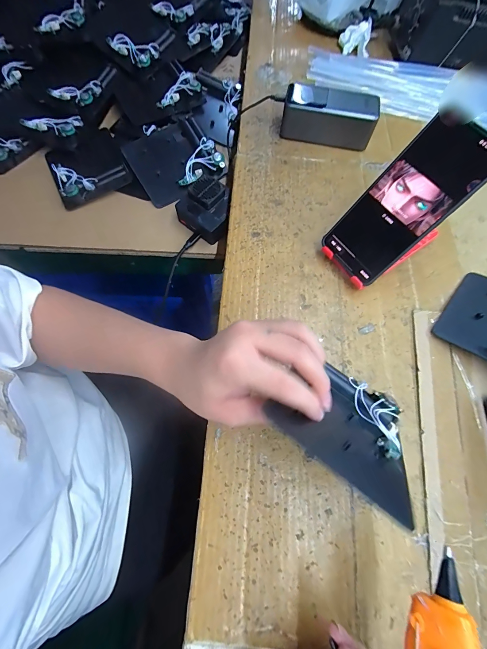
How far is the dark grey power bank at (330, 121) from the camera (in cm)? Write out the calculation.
Edges: (283, 107), (377, 122)
Actual span ≈ 13.6 cm
Span in the image = sqrt((377 - 283)^2 + (122 - 107)^2) = 95 px
Focal length ≈ 290 px
Distance from the camera = focal length * actual span / span in the image = 290 * 13.6 / 95 = 41.5 cm
